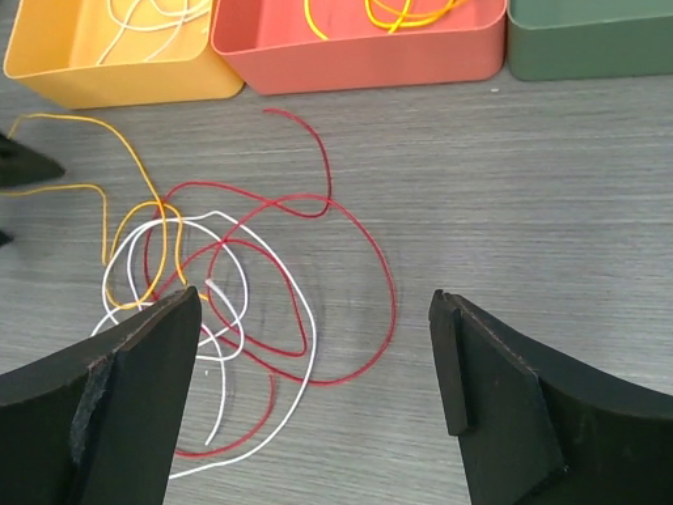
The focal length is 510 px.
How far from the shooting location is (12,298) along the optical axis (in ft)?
1.350

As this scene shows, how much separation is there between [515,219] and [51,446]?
28.4cm

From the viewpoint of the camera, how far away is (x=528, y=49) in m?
0.288

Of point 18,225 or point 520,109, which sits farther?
point 18,225

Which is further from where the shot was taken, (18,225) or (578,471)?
(18,225)

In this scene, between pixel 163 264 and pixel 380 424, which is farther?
pixel 163 264

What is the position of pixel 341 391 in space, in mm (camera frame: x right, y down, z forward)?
(3, 86, 318)

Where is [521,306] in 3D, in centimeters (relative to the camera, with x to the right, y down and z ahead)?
(10.7, 3.1, 29.8)

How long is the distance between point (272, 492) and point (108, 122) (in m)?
0.316

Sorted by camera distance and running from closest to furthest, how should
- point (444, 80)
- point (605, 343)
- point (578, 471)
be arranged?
point (578, 471), point (605, 343), point (444, 80)

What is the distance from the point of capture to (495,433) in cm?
10.3

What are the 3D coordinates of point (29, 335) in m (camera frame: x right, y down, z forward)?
(-0.243, 0.066, 0.398)

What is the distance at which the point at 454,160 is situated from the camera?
1.074 feet

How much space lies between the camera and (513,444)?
0.093 metres

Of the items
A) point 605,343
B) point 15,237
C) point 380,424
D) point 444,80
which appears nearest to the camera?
point 605,343

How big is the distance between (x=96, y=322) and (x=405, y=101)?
0.278 metres

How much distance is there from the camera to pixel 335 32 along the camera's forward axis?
0.370m

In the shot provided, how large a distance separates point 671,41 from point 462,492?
26.6 centimetres

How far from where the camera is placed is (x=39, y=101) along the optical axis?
44.8 centimetres

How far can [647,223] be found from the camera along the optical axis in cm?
28.8

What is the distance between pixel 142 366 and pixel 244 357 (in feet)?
0.800

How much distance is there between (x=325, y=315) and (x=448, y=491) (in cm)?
12.4

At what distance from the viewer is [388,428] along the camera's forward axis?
306mm
